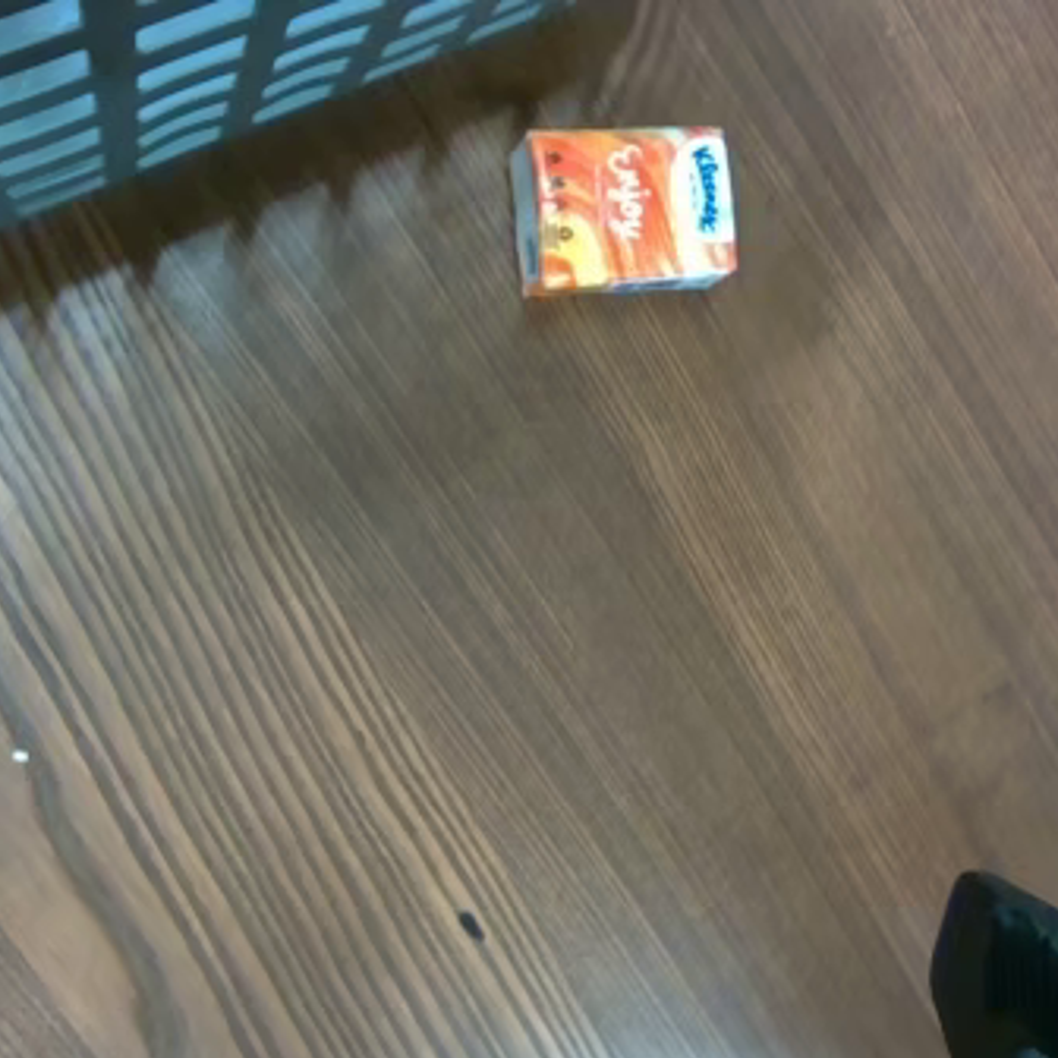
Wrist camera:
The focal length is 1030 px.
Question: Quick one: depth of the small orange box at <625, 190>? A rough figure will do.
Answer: 35 cm

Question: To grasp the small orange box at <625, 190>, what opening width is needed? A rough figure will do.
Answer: 5 cm

